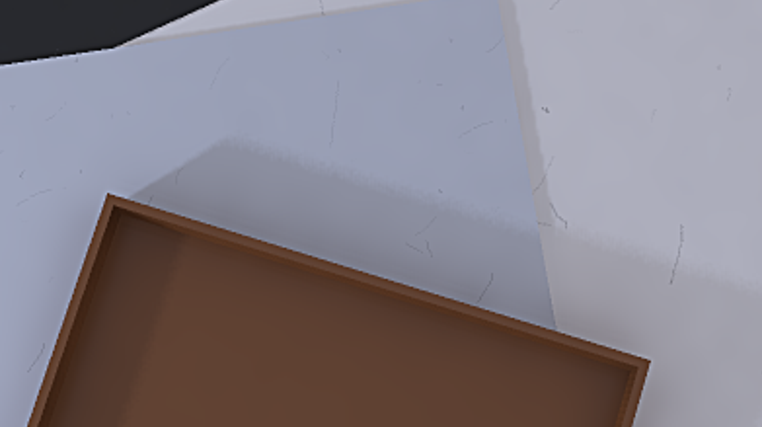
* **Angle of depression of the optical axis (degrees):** 78°
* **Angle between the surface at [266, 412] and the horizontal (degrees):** 0°
